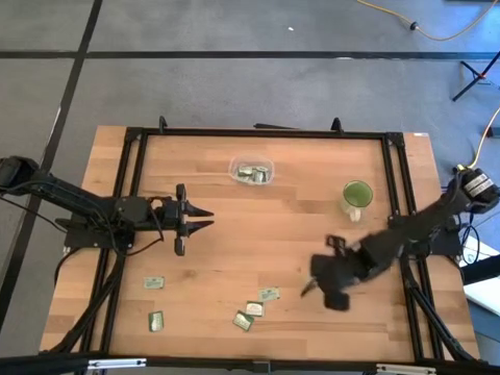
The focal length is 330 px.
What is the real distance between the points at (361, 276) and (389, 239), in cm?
9.7
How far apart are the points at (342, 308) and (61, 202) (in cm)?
74.2
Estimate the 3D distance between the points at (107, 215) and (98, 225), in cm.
10.5
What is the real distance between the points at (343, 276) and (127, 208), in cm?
49.7
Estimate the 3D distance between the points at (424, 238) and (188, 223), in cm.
62.3
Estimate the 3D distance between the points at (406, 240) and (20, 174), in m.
0.868
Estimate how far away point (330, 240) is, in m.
0.856
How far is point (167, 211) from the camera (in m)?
0.781
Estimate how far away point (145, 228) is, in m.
0.836
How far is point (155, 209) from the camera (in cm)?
84.5
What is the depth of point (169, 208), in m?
0.786
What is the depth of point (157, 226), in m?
0.834
